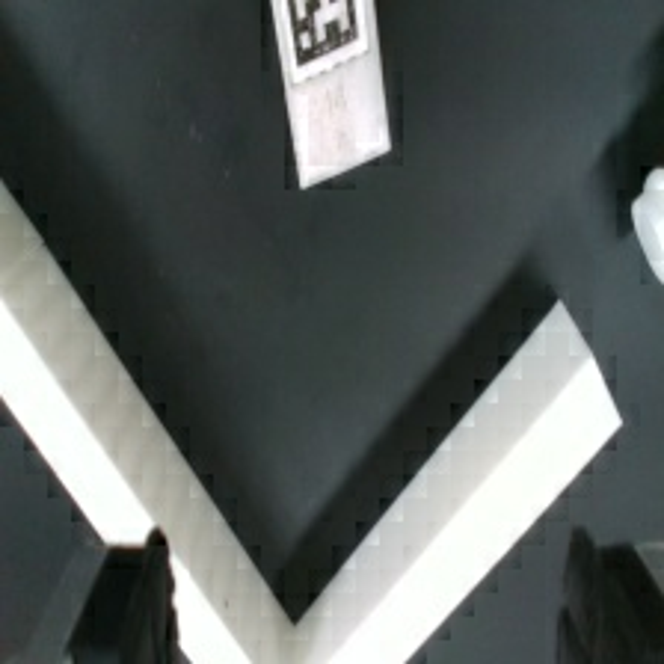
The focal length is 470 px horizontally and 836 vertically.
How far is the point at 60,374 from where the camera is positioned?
17.7cm

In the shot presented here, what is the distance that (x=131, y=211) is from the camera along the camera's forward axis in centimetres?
18.8

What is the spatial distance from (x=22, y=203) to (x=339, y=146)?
0.439 feet

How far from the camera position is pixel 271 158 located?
0.181 meters

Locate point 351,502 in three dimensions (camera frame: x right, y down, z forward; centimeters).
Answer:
(0.7, 4.5, 21.5)

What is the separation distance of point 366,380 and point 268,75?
3.17 inches

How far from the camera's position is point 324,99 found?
0.479ft

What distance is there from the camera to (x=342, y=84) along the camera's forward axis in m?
0.145

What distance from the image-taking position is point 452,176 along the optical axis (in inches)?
7.10

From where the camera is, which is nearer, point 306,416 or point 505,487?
point 505,487

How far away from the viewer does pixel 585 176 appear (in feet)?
0.586

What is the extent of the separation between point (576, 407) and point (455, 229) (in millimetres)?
57

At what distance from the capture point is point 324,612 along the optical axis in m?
0.210

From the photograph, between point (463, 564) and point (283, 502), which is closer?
point (463, 564)

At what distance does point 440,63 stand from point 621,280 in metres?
0.088

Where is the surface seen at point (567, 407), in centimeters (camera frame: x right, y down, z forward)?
(8.4, 1.6, 17.0)

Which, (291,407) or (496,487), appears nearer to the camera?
(496,487)

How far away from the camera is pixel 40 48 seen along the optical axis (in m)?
0.175

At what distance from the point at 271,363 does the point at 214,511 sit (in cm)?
4.8

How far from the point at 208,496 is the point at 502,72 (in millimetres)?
158

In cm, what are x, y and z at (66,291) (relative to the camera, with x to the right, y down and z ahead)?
(-11.0, -0.8, 19.2)
